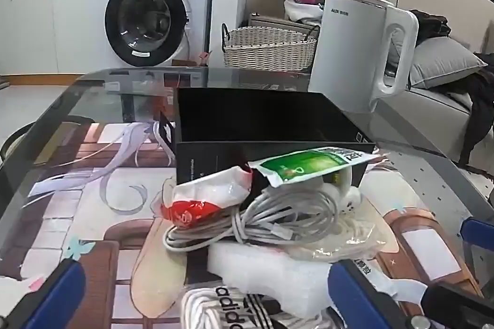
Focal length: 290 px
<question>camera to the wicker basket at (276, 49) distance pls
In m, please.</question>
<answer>About 1.113m from the camera.</answer>
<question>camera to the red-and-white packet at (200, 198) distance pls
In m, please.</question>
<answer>About 0.190m from the camera.</answer>
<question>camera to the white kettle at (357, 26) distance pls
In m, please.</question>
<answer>About 0.400m from the camera.</answer>
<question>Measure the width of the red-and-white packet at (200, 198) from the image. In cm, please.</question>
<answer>About 2.5cm, judging by the image.</answer>
